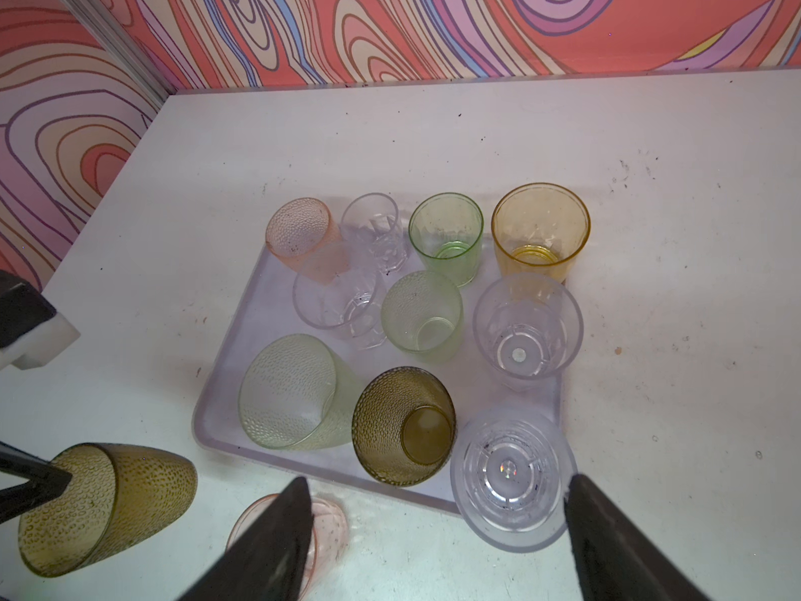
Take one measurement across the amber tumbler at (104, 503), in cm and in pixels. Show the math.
Actual size ~ 7.5 cm
Edge pixels: (79, 444), (124, 549)
Apparent size = sqrt((124 - 79)**2 + (549 - 444)**2) = 114 px
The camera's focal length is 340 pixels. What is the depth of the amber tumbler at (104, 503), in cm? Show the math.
Distance from the camera = focal length * actual size / apparent size = 340 * 7.5 / 114 = 22.4 cm
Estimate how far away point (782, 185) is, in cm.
37.2
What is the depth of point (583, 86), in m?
0.482
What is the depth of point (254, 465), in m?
0.351
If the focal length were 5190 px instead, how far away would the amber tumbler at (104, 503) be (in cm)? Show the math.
Distance from the camera = focal length * actual size / apparent size = 5190 * 7.5 / 114 = 341.4 cm
